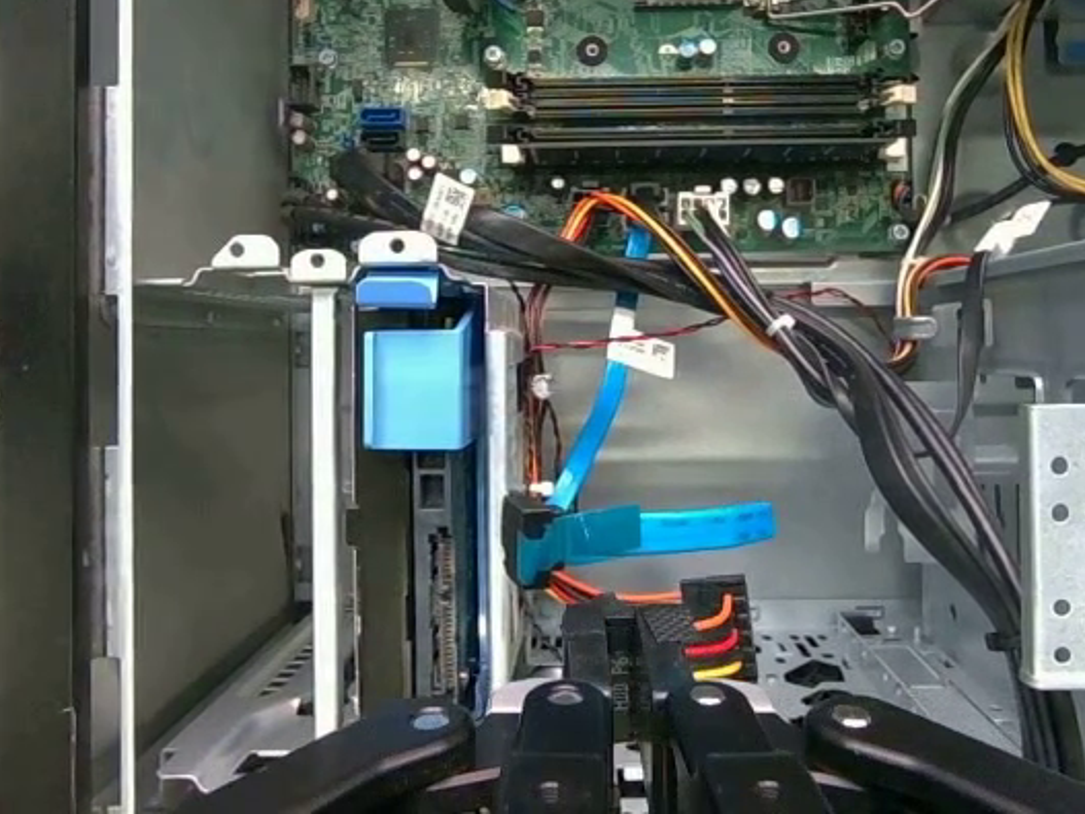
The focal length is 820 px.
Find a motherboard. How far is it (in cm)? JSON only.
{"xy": [530, 19], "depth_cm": 32.2}
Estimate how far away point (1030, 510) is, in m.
0.174
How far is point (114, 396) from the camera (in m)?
0.172
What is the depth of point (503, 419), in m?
0.192
